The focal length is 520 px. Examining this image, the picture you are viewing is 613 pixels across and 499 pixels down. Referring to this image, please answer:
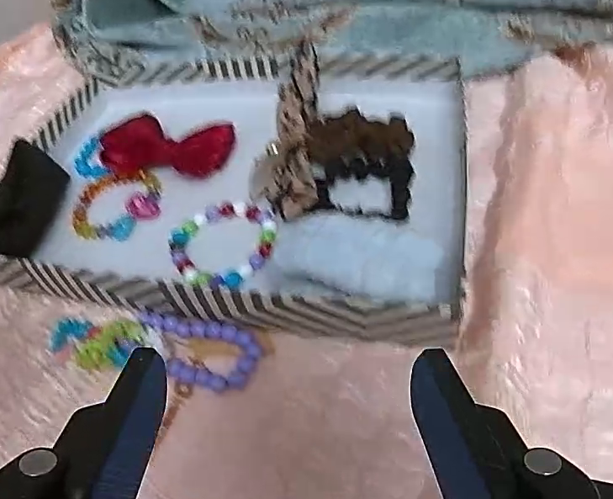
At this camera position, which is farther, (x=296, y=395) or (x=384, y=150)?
(x=384, y=150)

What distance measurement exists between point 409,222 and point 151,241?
16.3 cm

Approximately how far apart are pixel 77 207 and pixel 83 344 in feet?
0.402

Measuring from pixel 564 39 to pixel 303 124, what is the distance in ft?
0.774

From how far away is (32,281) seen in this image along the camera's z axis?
29.4cm

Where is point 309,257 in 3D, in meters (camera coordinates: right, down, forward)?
(0.001, 0.004, 0.254)

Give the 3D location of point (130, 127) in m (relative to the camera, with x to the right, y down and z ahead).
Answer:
(-0.137, -0.095, 0.382)

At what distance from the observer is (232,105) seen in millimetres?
419

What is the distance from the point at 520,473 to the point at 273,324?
19.6 cm

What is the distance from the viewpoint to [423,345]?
24.7 cm

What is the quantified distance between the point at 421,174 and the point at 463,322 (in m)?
0.115

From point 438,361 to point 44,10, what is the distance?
764 millimetres

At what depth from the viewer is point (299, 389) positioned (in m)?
0.245

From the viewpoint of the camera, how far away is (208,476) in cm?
21.8

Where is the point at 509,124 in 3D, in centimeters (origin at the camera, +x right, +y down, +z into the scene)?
(14.5, -8.7, 34.3)

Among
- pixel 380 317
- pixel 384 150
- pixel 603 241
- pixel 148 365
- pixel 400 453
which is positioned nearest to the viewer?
pixel 148 365

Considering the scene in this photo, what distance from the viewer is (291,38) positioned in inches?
18.15

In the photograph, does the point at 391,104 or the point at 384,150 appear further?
the point at 391,104

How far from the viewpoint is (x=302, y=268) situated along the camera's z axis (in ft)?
0.833

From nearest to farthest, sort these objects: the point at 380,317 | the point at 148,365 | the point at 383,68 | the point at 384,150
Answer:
1. the point at 148,365
2. the point at 380,317
3. the point at 384,150
4. the point at 383,68

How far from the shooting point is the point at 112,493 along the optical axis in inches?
2.93

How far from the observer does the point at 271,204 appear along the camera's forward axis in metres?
0.329

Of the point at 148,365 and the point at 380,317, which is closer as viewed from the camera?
the point at 148,365
